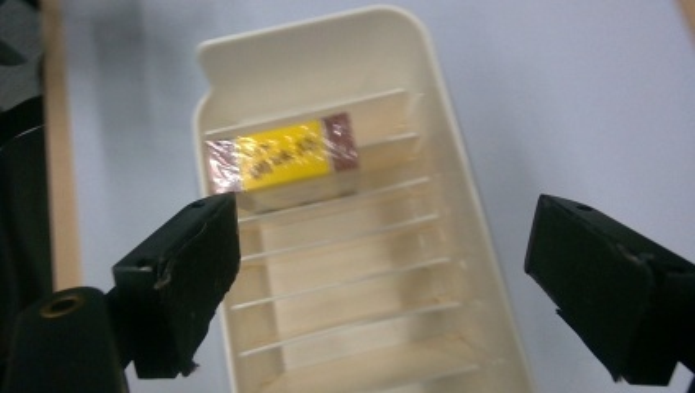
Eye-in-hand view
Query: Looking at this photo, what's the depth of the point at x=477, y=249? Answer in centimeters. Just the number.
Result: 17.3
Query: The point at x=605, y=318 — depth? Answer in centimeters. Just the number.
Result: 6.9
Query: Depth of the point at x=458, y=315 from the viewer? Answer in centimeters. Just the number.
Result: 20.3
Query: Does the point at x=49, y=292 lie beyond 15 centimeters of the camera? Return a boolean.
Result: true
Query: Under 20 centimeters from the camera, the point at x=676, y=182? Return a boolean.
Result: false
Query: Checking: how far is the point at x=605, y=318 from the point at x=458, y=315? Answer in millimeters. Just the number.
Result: 141
